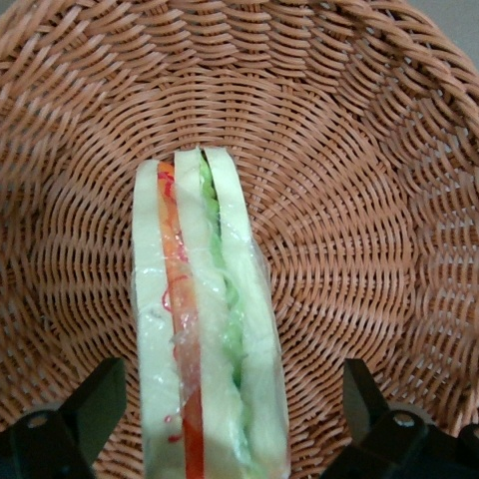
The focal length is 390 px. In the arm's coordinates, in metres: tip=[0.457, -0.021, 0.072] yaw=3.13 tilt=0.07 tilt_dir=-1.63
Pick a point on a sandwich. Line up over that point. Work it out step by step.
Sandwich: pixel (207, 329)
Going straight down, the gripper lands at: (237, 368)
Gap right in the picture ≈ -0.008 m
Gap up in the picture ≈ 0.026 m
Picture right, in the arm's axes = (cos(yaw), sin(yaw)) = (cos(3.13), sin(3.13)) = (-1.000, 0.012)
Picture up, in the arm's axes = (-sin(yaw), cos(yaw)) = (-0.012, -1.000)
Move = gap right × picture right + gap up × picture up = -0.008 × (-1.000, 0.012) + 0.026 × (-0.012, -1.000) = (0.008, -0.026) m
Target = tip + move = (0.457, -0.021) + (0.008, -0.026) = (0.465, -0.047) m
Distance to move = √(0.008² + (-0.026)²) = 0.027 m
Already lined up (within 0.02 m)? 0.027 ≥ 0.02, so no
